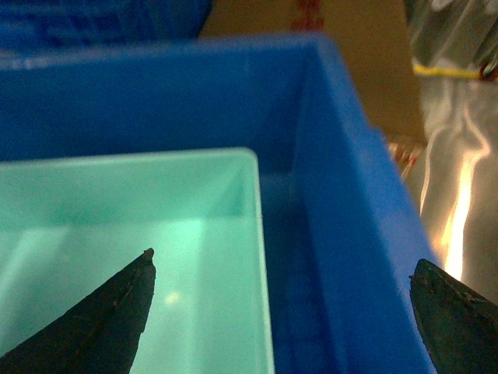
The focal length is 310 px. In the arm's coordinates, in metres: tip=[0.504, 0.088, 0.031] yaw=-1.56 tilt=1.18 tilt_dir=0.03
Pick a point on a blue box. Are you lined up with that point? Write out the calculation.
Blue box: pixel (315, 265)
Where the gripper would land if it went straight down: (276, 332)
Gap right in the picture: about 0.040 m
Gap up in the picture: about 0.081 m
Picture right, in the arm's axes = (cos(yaw), sin(yaw)) = (cos(-1.56), sin(-1.56)) = (0.011, -1.000)
Picture up, in the arm's axes = (-sin(yaw), cos(yaw)) = (1.000, 0.011)
Move = gap right * picture right + gap up * picture up = 0.040 * (0.011, -1.000) + 0.081 * (1.000, 0.011) = (0.081, -0.039) m
Target = tip + move = (0.504, 0.088) + (0.081, -0.039) = (0.585, 0.049) m
Length of the move = sqrt(0.081^2 + (-0.039)^2) = 0.090 m
Lined up (within 0.02 m)? 0.090 >= 0.02, so no
